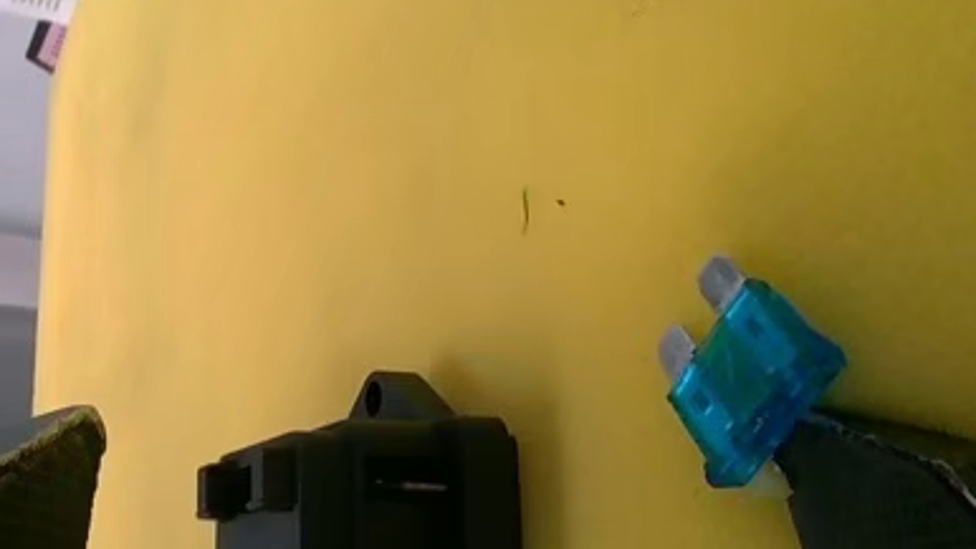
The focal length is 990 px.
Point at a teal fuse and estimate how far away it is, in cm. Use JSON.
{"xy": [754, 385], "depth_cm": 9.5}
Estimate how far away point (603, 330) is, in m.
0.128
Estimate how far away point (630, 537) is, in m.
0.120
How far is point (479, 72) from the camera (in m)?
0.161
